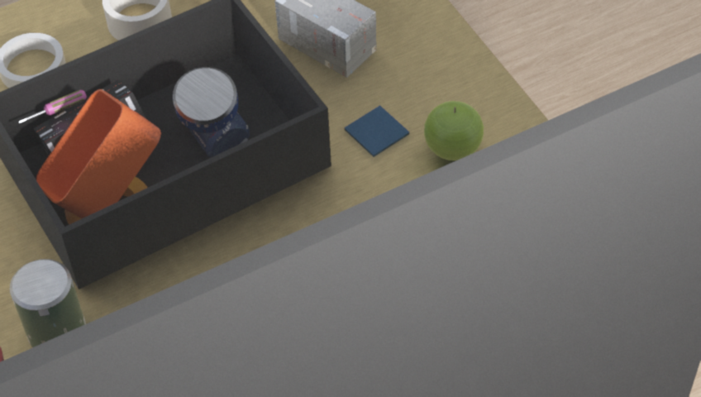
### What depth does the camera see the bin at (107, 160) at?
About 1.78 metres.

### The spot at (5, 229) is how far from the camera?
About 1.89 metres.

### For the can at (45, 300) and the spot at (98, 81), which is farther from the camera?
The spot at (98, 81) lies farther out.

### I want to know how far the spot at (231, 119) is from the camera.
Depth: 1.89 metres.

